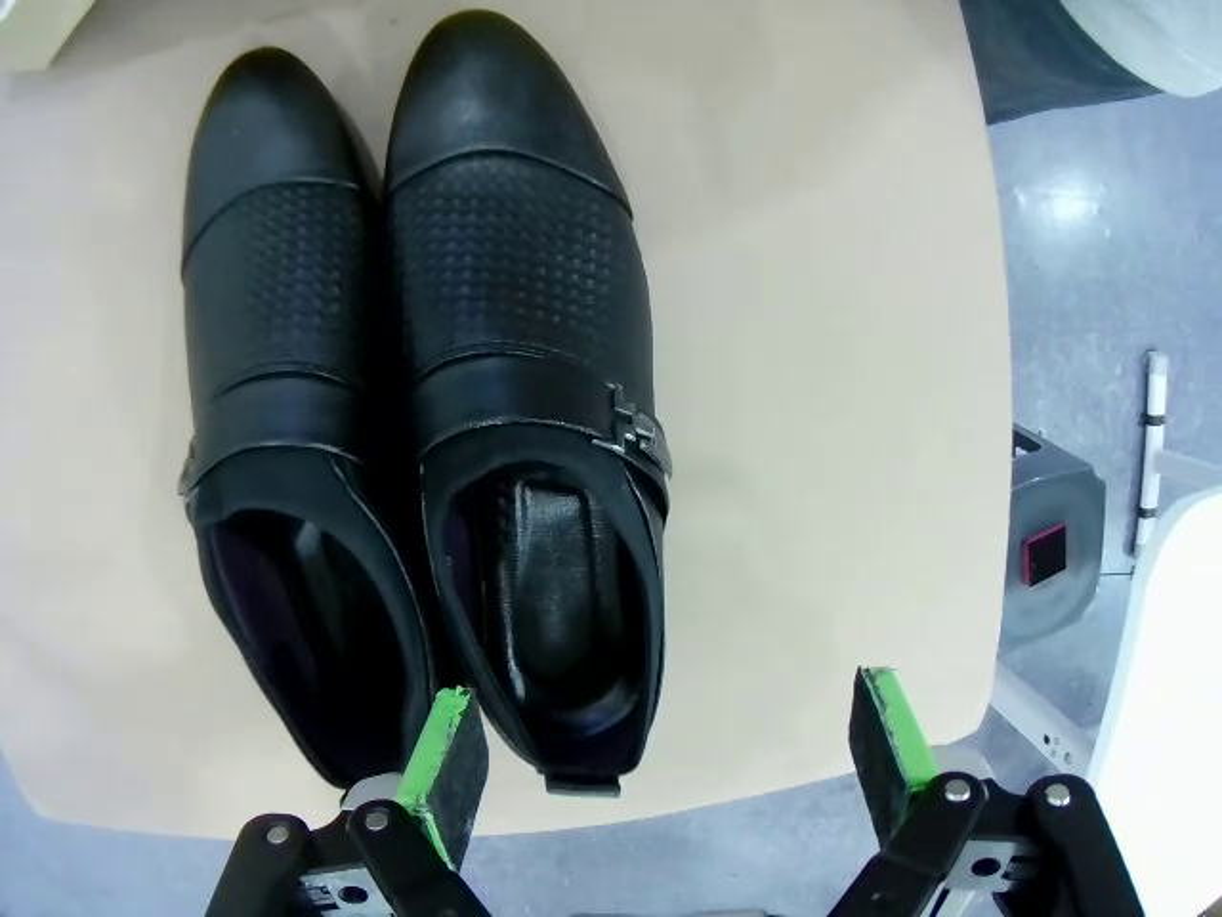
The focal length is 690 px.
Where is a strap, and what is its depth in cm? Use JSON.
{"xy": [472, 392], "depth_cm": 17.8}
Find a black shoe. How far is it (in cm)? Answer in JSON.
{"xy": [520, 276], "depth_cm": 20.0}
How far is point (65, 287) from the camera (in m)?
0.238
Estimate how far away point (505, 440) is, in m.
0.173
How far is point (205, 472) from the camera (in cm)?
17.2
